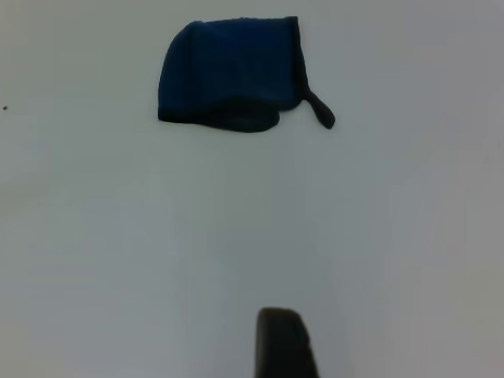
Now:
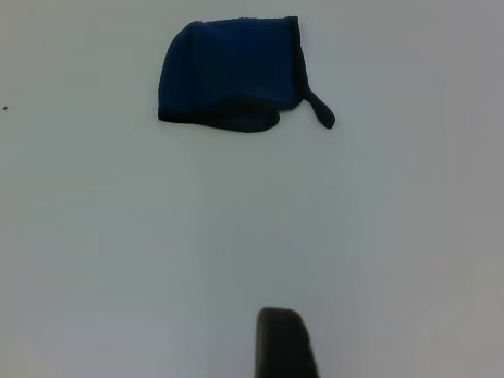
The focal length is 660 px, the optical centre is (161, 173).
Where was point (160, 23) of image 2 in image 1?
[160, 23]
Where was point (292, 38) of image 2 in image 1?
[292, 38]
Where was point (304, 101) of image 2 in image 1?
[304, 102]
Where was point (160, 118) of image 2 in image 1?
[160, 118]
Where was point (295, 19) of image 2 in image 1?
[295, 19]
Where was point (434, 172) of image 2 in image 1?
[434, 172]
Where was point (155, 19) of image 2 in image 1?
[155, 19]
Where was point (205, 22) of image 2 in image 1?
[204, 22]
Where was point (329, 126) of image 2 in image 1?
[329, 127]
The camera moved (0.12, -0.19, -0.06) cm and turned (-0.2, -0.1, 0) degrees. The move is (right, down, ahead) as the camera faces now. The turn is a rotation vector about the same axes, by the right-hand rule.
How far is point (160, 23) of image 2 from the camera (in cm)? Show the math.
Match in image 1: (160, 23)
Lens distortion: small
Corrected for the turn = (160, 23) rotated by (0.2, 0.1, 0) degrees = (161, 21)
Parallax in y = 21 - 23 = -2 px, too small to triangulate
Depth ≈ 65.5 cm
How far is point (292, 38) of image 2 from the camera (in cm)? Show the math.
Match in image 1: (292, 38)
Lens distortion: small
Corrected for the turn = (292, 38) rotated by (0.2, 0.1, 0) degrees = (293, 36)
Parallax in y = 36 - 38 = -2 px, too small to triangulate
Depth ≈ 63.3 cm
